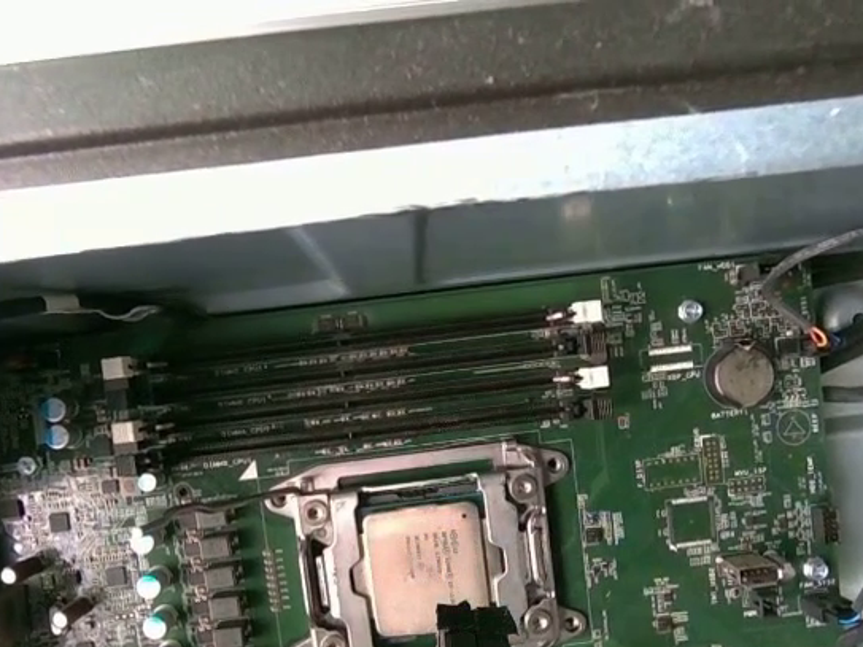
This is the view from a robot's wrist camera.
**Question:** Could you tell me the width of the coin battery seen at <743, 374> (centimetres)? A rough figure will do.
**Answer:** 2 centimetres

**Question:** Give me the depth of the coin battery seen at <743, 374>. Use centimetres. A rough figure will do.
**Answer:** 21 centimetres

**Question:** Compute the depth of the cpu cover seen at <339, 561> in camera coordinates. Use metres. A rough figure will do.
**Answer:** 0.21 metres

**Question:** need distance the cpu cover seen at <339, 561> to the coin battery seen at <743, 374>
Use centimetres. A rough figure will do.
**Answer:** 15 centimetres

